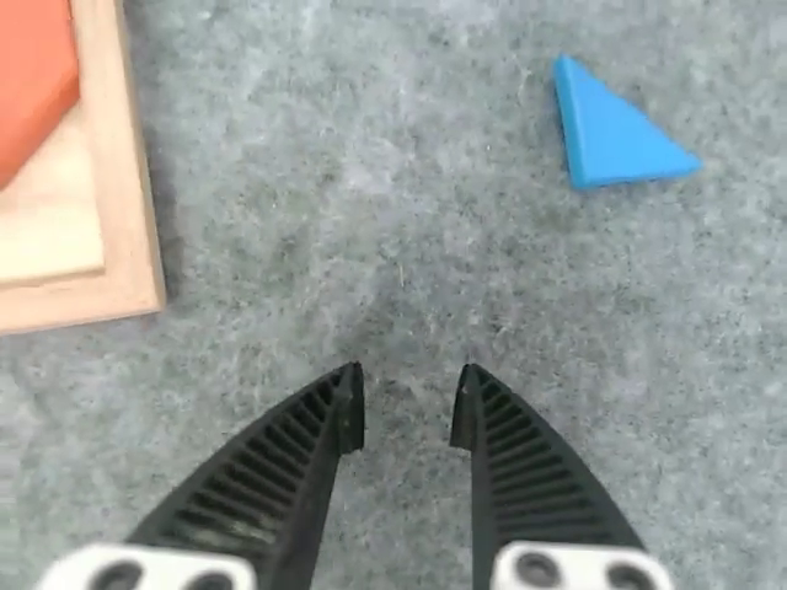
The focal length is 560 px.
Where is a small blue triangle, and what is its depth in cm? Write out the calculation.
Pixel: (609, 130)
Endpoints: (572, 185), (634, 105)
Size in the image = √((634 - 572)² + (185 - 105)²) = 101 px
Actual size ≈ 2.6 cm
Depth = focal length · actual size / size in the image = 560 · 2.6 / 101 = 14.4 cm
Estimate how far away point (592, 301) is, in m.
0.151
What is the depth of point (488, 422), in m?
0.109
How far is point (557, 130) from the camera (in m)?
0.153
